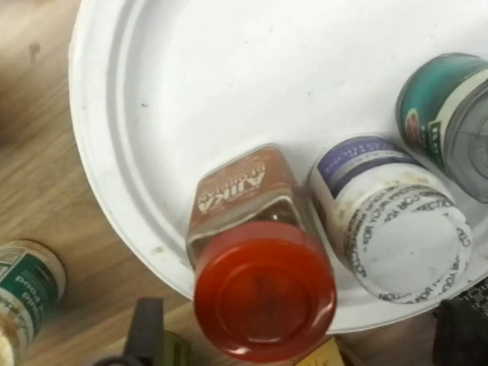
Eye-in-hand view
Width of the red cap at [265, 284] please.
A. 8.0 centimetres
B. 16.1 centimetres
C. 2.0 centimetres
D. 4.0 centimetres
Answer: D
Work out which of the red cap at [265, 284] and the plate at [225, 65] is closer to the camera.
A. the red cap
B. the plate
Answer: A
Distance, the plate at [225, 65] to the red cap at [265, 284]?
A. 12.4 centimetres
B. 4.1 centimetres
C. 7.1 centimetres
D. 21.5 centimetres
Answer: A
